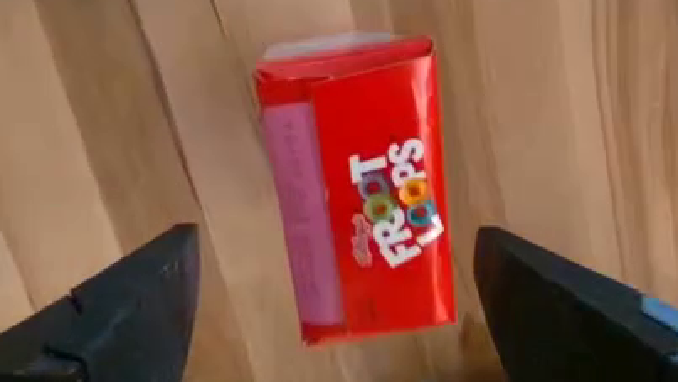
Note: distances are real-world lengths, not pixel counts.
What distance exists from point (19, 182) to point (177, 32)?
102 millimetres

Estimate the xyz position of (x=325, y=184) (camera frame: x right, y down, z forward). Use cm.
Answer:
(-0.3, -0.2, 12.7)

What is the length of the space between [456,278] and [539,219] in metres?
0.048

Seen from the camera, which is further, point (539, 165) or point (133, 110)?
point (539, 165)

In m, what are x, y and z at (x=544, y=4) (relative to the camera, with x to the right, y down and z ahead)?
(0.088, -0.081, 0.237)

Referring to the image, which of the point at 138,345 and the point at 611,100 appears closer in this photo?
the point at 138,345

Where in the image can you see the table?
(586, 22)

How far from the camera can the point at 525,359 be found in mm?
92

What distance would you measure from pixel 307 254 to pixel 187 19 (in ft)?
0.463

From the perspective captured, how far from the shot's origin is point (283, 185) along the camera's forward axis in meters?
0.128

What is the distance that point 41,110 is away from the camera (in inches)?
9.10

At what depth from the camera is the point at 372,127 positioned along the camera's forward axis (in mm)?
124

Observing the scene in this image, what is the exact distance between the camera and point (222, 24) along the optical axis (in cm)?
22.8

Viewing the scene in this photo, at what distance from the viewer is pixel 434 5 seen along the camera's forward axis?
23.4 cm

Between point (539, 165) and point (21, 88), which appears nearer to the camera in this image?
point (21, 88)

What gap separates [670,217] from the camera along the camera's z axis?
0.272 m

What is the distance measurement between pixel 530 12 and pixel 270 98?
0.162 metres

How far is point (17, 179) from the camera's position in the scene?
23.9cm
